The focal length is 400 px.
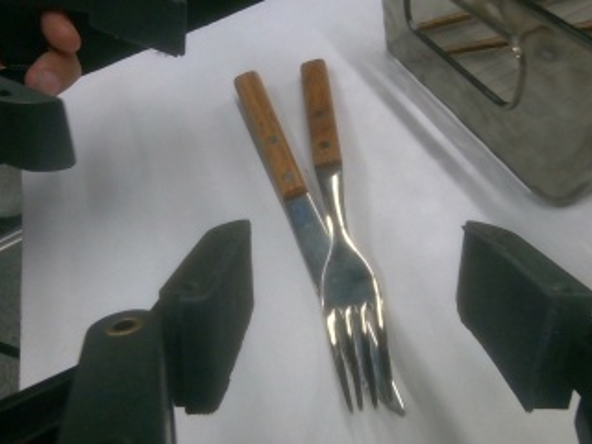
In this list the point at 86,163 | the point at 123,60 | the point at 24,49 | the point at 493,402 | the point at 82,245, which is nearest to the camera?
the point at 493,402

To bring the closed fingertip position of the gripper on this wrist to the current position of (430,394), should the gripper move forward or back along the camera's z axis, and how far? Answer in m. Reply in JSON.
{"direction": "forward", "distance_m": 0.030}

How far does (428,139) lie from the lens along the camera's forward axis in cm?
20.5

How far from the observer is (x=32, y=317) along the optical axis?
20.6 cm

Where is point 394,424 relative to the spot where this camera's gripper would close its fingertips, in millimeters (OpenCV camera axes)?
(20, 65, 28)

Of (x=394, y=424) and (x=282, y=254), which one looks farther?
(x=282, y=254)

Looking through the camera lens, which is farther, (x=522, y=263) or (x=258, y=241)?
(x=258, y=241)

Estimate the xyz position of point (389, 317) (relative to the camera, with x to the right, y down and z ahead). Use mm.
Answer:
(38, 39, 161)

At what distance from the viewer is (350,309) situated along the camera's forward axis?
0.164 m

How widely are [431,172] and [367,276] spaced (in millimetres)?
64

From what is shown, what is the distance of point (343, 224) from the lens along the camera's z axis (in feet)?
0.608

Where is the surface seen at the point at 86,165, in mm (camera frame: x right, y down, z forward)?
(-131, -35, 259)

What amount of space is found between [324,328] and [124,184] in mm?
151

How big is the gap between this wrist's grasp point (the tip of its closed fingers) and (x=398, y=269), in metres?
0.067

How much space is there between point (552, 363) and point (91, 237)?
0.727 ft

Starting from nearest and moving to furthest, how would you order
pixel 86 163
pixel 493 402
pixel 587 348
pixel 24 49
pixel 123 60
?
pixel 587 348, pixel 493 402, pixel 24 49, pixel 86 163, pixel 123 60

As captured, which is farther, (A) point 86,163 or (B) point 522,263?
(A) point 86,163

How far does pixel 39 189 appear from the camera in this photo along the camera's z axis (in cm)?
25.8

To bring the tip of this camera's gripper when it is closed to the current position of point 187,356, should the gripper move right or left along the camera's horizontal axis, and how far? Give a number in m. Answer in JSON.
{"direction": "left", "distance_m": 0.034}

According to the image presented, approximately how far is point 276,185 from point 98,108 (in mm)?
161

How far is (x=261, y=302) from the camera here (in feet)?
0.586

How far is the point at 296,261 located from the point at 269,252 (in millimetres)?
15

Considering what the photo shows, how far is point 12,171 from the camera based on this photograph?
1.402 m

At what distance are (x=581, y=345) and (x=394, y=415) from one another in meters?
0.090

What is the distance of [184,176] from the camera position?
23.3 centimetres

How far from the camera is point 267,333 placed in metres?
0.170

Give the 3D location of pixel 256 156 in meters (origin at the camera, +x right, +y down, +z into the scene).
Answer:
(-0.022, -0.037, 0.228)
